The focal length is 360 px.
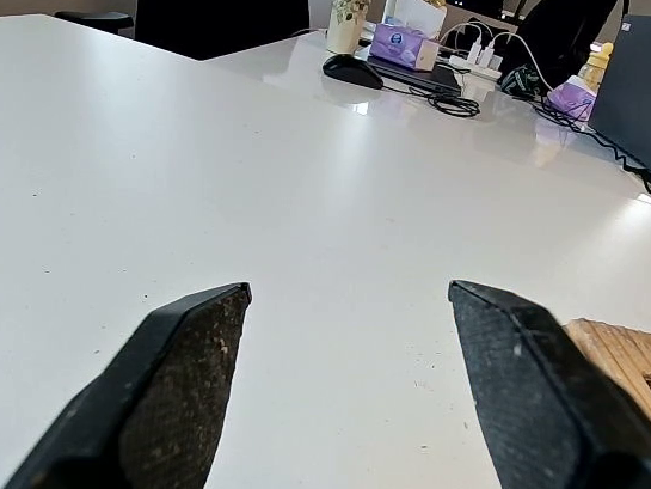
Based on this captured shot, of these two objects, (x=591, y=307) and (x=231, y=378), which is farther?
(x=591, y=307)

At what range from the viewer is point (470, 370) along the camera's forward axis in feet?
0.28

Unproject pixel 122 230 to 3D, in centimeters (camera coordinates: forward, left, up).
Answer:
(19.1, 10.3, 0.7)

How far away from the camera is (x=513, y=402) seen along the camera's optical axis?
63 millimetres

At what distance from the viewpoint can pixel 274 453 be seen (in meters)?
0.12

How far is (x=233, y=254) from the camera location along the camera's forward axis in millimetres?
194

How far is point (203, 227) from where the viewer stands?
20.8cm

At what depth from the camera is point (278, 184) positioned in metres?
0.27

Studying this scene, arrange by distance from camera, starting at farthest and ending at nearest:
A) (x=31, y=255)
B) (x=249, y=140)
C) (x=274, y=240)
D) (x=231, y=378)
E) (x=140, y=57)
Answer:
(x=140, y=57), (x=249, y=140), (x=274, y=240), (x=31, y=255), (x=231, y=378)

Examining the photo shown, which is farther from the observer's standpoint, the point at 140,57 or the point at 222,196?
the point at 140,57

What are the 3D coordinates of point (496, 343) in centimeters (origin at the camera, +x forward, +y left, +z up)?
(7.1, -3.5, -2.0)

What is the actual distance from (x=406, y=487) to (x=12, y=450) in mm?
118

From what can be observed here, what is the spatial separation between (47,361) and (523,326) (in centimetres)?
14.7

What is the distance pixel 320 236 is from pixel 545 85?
116.9cm

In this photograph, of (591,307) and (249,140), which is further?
(249,140)

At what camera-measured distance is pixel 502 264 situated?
0.25 meters

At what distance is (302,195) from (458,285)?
183mm

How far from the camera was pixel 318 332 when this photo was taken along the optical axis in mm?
162

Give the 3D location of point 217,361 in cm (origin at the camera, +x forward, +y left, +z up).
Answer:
(8.0, 2.4, -2.6)

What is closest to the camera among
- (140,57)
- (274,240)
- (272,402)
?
(272,402)

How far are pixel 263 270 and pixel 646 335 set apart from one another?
20.3cm

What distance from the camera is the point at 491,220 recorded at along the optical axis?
30.5 cm

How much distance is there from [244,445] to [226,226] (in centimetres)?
12.8
